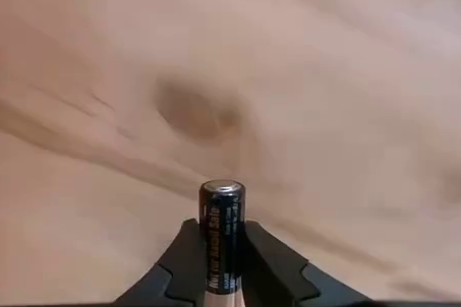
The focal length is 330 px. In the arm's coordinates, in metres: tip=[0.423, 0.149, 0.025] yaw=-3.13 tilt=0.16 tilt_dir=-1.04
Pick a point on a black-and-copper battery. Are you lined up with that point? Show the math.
Black-and-copper battery: pixel (222, 194)
Where the gripper would land: (227, 234)
Gap right in the image ~ -0.002 m
Gap up in the image ~ 0.018 m
Image right, in the arm's axes = (cos(yaw), sin(yaw)) = (cos(-3.13), sin(-3.13)) = (-1.000, -0.012)
Image up, in the arm's axes = (-sin(yaw), cos(yaw)) = (0.012, -1.000)
Move = gap right * image right + gap up * image up = -0.002 * (-1.000, -0.012) + 0.018 * (0.012, -1.000) = (0.002, -0.018) m
Goal = tip + move = (0.423, 0.149) + (0.002, -0.018) = (0.425, 0.131) m
Distance to move = sqrt(0.002**2 + (-0.018)**2) = 0.018 m
Lined up (within 0.02 m)? 0.018 < 0.02, so yes
